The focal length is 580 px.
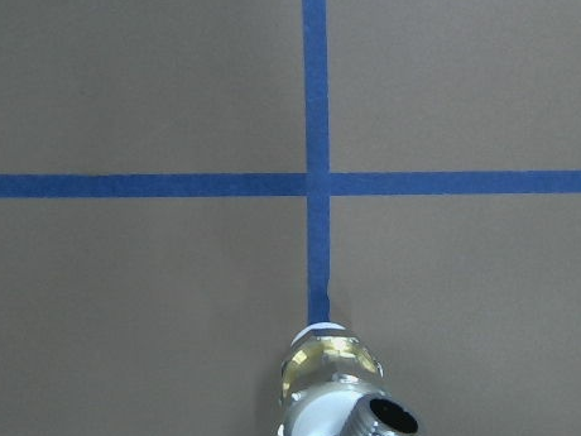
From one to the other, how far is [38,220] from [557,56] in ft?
0.758

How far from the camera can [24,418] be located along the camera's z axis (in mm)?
263

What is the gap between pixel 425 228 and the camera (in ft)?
0.826

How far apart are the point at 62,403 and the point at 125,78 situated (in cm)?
14.5

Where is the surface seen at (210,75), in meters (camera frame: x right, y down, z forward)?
(-0.033, -0.060, 0.245)

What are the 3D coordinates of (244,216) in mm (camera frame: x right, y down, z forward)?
(-20, -1, 252)

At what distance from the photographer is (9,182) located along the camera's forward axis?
0.823 feet

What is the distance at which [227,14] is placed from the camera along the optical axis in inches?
9.55

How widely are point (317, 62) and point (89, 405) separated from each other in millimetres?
180

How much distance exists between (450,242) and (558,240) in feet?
0.158

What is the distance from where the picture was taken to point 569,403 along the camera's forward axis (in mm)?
260

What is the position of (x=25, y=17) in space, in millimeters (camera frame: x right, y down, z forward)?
(-108, -82, 243)

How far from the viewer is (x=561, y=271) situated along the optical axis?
0.831ft

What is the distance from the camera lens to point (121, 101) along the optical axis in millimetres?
247

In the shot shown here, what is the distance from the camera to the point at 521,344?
0.844ft

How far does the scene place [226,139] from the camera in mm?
248

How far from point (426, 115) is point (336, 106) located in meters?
0.038

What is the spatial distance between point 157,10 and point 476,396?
0.217 meters
